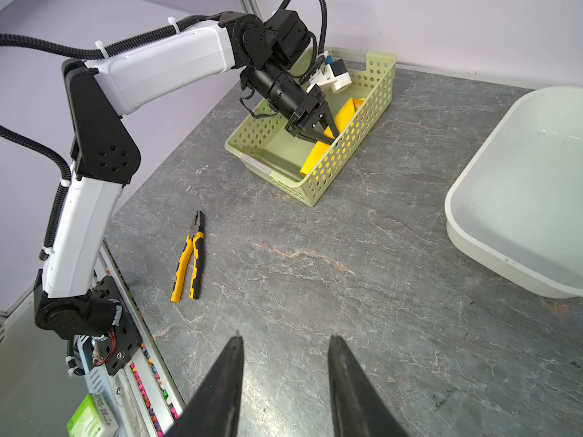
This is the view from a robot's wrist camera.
Seen from the camera, pixel (132, 22) lies at a depth of 53.7 centimetres.
Pixel (478, 197) has a depth from the camera of 35.6 centimetres.
Relative to the camera, pixel (97, 317) sits at a depth of 42.7 centimetres.
Comparing how far pixel (103, 403) and pixel (65, 203) are from the camera, the nearer is pixel (65, 203).
Of pixel (206, 401) and pixel (118, 410), the more distant from the viewpoint is pixel (118, 410).
The distance from pixel (206, 401) to pixel (478, 197) is 41.6 centimetres.
